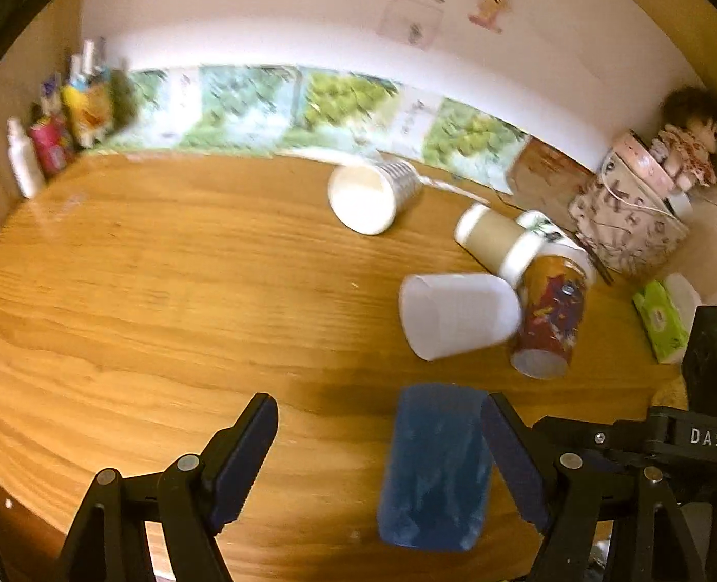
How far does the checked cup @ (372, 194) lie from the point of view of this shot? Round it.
29 cm
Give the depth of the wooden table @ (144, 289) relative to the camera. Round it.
23 cm
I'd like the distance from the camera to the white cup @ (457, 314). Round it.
22 cm
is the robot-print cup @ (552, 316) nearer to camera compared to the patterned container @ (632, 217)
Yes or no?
yes
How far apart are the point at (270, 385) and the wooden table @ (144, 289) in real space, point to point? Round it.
14 cm
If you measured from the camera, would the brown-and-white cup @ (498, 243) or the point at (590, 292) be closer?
the brown-and-white cup @ (498, 243)
